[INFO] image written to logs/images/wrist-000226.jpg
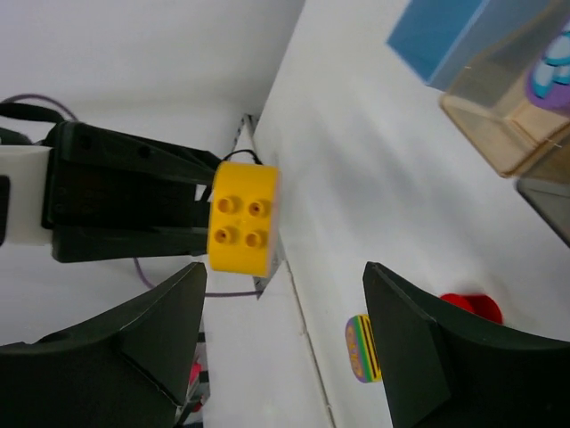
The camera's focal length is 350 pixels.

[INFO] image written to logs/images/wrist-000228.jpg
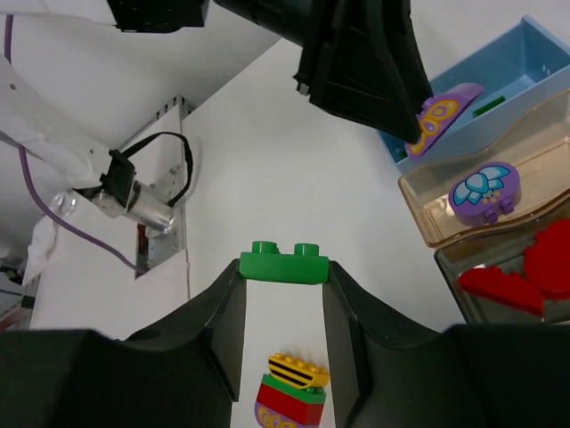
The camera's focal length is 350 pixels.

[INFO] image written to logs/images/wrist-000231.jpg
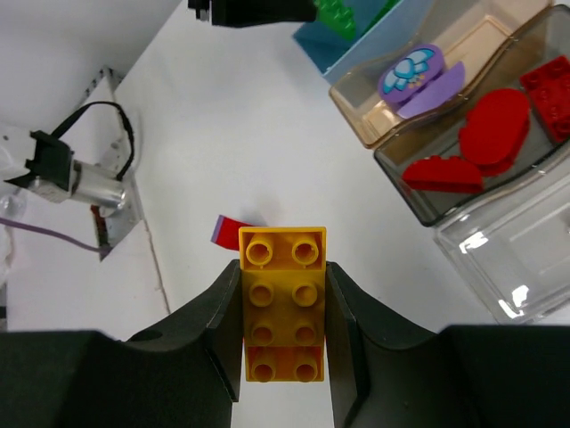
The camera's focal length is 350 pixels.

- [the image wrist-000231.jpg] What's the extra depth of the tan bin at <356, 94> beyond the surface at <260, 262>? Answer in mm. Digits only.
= 218
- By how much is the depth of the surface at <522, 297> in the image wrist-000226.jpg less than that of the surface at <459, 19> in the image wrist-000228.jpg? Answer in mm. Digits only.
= 211
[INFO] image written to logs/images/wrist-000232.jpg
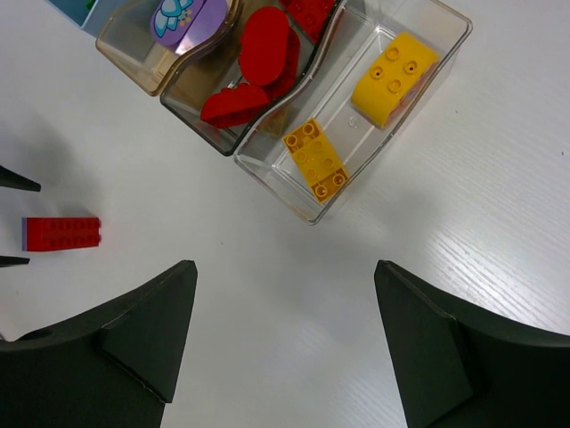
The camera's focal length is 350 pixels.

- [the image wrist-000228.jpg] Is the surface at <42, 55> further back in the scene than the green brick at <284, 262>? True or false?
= True.
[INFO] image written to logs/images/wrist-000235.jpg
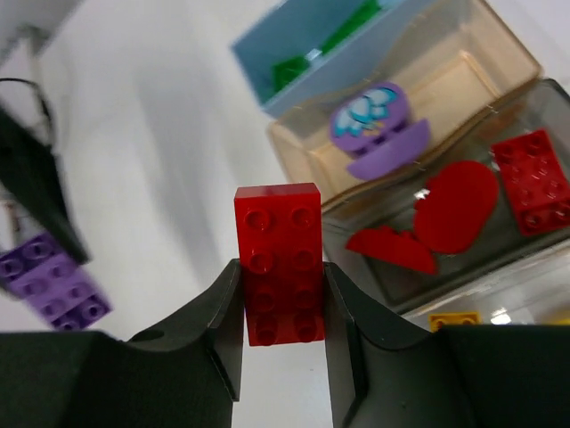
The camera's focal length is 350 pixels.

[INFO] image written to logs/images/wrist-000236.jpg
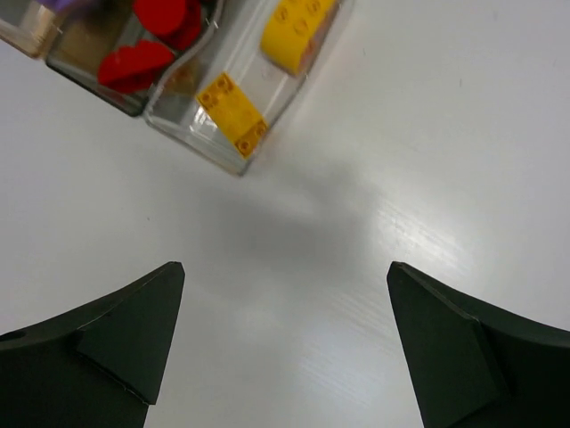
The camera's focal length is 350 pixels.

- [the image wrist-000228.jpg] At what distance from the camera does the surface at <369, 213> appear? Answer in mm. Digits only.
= 418
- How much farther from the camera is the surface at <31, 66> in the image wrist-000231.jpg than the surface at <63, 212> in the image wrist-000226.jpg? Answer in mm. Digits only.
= 523
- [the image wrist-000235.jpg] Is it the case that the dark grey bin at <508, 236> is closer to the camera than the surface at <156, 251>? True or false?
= True.
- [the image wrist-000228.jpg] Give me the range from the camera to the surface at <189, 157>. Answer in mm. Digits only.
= 640
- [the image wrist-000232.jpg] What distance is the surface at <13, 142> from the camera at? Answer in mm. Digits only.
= 409
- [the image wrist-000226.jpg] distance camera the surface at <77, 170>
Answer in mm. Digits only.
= 208
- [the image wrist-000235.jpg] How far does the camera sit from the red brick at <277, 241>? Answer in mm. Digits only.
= 131
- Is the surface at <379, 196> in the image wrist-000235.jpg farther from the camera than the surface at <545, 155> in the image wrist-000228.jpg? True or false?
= False.
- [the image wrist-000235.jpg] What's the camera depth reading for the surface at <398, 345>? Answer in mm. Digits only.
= 63
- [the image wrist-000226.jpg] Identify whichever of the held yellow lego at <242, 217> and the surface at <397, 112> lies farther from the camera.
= surface at <397, 112>
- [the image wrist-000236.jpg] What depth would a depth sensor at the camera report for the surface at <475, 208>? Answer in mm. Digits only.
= 275
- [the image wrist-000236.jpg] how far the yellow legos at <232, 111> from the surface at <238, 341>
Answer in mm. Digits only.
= 192
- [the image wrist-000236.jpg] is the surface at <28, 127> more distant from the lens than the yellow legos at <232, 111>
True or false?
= True.
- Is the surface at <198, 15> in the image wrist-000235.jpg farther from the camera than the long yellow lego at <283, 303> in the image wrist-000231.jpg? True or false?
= True.
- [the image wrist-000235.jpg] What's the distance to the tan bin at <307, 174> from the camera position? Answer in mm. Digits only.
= 294
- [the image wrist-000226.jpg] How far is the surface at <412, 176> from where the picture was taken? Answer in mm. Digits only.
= 347
